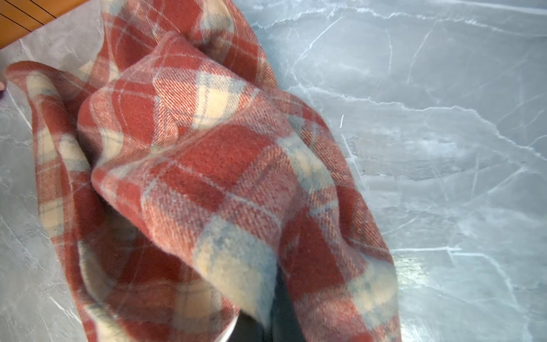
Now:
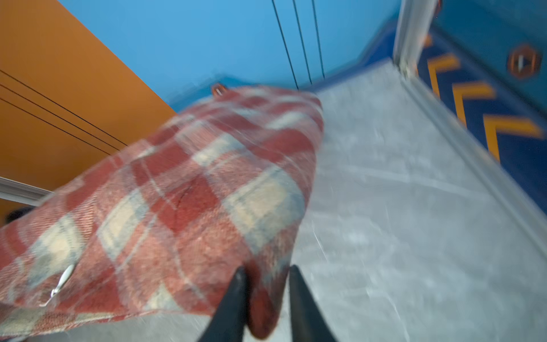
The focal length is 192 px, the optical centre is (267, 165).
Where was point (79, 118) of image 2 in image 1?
out of view
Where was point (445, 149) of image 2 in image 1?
out of view
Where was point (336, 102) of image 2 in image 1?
out of view
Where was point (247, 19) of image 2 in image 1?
out of view
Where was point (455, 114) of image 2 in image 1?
out of view
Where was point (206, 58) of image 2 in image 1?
out of view
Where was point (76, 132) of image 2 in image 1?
out of view
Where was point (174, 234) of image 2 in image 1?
moved
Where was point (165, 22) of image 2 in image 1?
out of view
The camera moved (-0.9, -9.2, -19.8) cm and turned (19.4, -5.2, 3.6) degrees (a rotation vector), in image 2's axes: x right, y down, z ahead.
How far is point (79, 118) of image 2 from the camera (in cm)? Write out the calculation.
In image 1: out of view, so can't triangulate
Estimated depth: about 48.2 cm
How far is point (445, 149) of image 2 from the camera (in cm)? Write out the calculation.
In image 1: out of view, so can't triangulate
Estimated depth: about 34.7 cm
